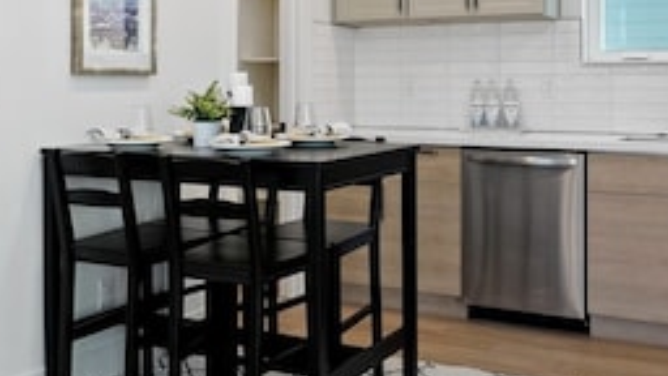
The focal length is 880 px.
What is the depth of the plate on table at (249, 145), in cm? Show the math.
Opposite edges: (211, 146), (289, 148)
Real size ≈ 28.5 cm
Size in pixels = sqrt((289 - 211)^2 + (148 - 146)^2) = 78 px
Depth = focal length * real size / size in pixels = 880 * 28.5 / 78 = 321.5 cm
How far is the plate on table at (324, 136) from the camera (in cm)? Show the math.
Opposite edges: (287, 138), (352, 135)
Real size ≈ 25.5 cm
Size in pixels = sqrt((352 - 287)^2 + (138 - 135)^2) = 65 px
Depth = focal length * real size / size in pixels = 880 * 25.5 / 65 = 345.2 cm
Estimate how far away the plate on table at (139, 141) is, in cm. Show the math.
Opposite edges: (106, 140), (173, 140)
Real size ≈ 25.6 cm
Size in pixels = 173 - 106 = 67 px
Depth = focal length * real size / size in pixels = 880 * 25.6 / 67 = 336.2 cm
